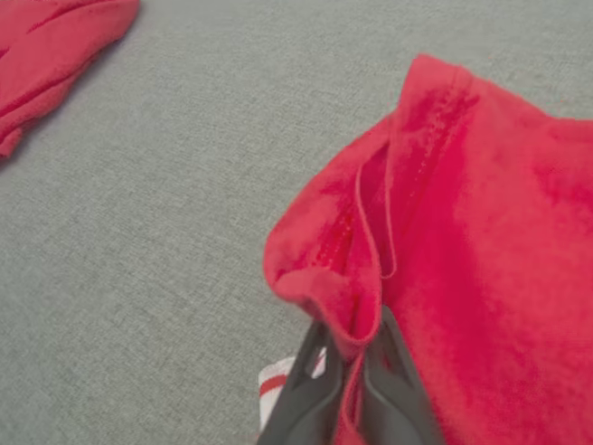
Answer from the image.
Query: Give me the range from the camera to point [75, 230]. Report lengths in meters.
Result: 0.228 meters
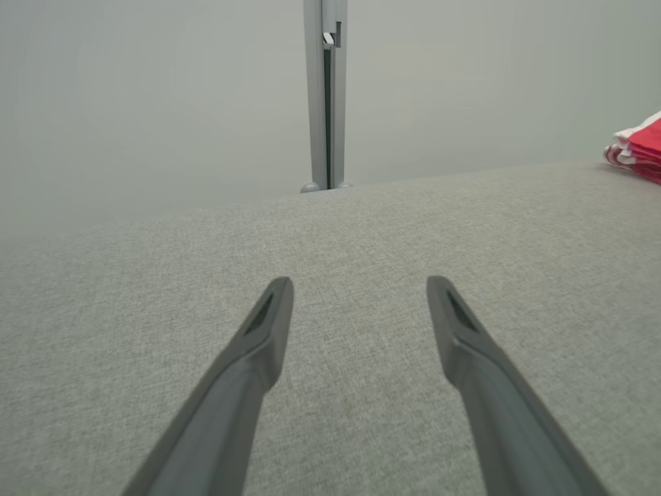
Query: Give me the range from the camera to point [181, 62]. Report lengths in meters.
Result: 0.522 meters
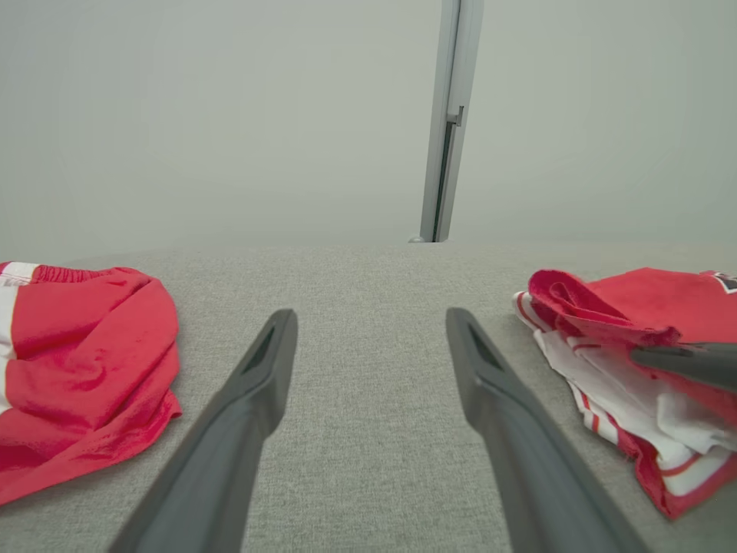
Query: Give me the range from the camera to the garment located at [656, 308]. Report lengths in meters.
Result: 0.258 meters
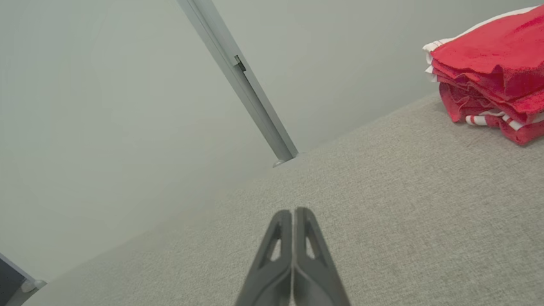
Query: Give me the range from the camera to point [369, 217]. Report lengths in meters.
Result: 0.252 meters
